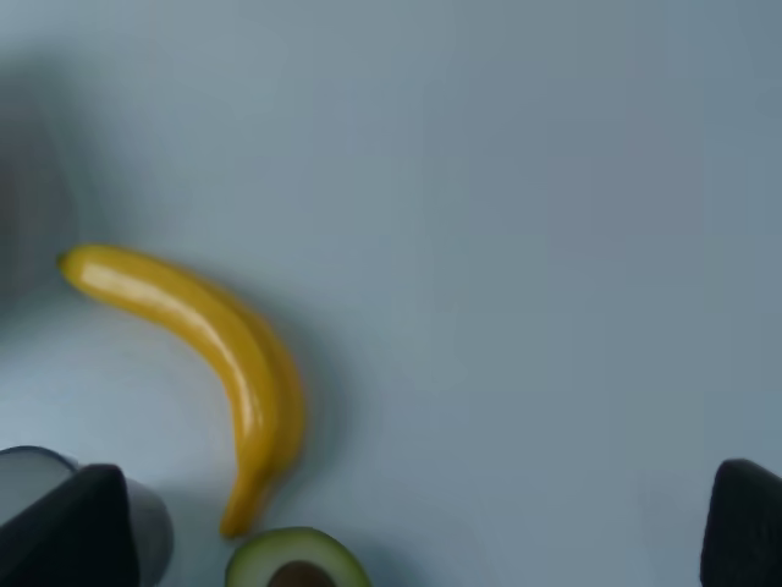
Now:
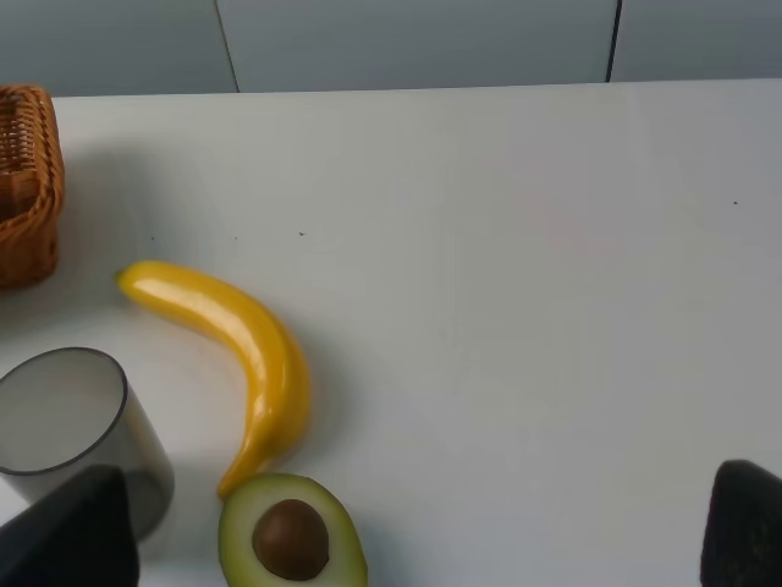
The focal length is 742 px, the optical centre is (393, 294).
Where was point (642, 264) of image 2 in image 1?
[690, 193]
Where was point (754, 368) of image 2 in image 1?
out of view
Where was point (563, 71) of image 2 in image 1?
out of view
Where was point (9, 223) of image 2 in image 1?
out of view
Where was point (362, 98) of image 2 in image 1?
out of view
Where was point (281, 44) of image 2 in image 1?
out of view
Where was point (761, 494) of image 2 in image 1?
on the gripper
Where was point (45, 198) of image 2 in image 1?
out of view
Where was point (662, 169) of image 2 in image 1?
[718, 42]
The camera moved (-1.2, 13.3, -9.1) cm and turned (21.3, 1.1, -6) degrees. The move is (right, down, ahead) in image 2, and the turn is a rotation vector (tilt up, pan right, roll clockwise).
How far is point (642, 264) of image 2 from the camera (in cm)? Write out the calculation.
Same point in image 1: (690, 193)
Lens distortion: small
Corrected for the turn = (690, 193) rotated by (-21.3, -1.1, 6) degrees = (676, 504)
Parallax in y = 504 - 264 = 240 px
Pixels from centre = 504 - 294 = 210 px
Depth = (focal length * move down - pixels from centre * move ahead) / parallax = (742 * 13.3 - 210 * (-9.1)) / 240 = (9868.6 - (-1911)) / 240 = 11779.6 / 240 = 49.1 cm
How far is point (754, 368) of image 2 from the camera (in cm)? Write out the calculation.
Same point in image 1: out of view, so can't triangulate
Depth ~ 43.6 cm
